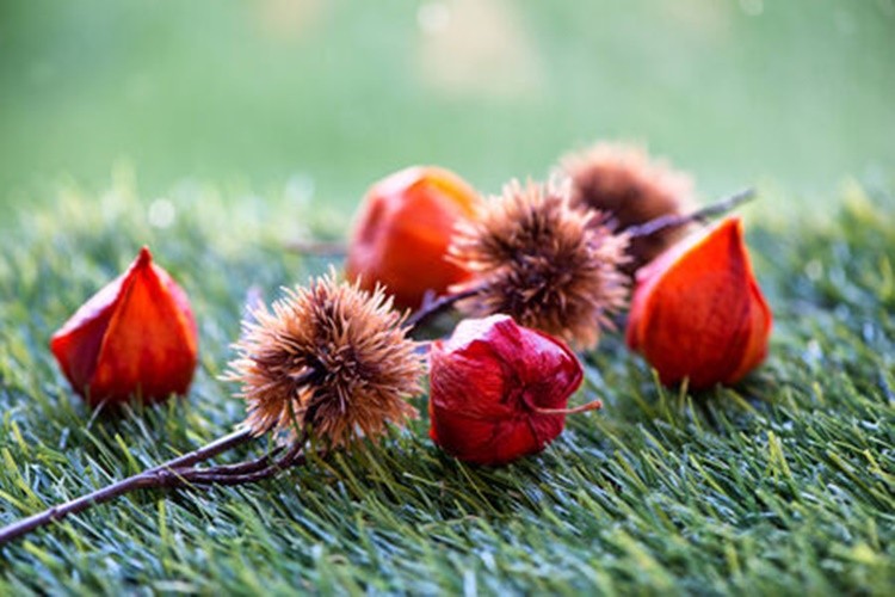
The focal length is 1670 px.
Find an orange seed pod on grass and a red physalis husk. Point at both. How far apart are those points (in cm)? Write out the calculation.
Orange seed pod on grass: pixel (701, 311), depth ≈ 49.5 cm
Red physalis husk: pixel (500, 391), depth ≈ 44.0 cm
Offset across the image ≈ 6.5 cm
Depth offset = 49.5 - 44.0 = 5.5 cm
Total distance = √(offset across the image² + depth offset²) = √(6.5² + 5.5²) = 8.5 cm
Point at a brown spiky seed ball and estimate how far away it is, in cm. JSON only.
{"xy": [327, 363], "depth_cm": 43.7}
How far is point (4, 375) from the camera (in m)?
0.537
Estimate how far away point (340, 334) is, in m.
0.441
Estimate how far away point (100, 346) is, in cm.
48.7
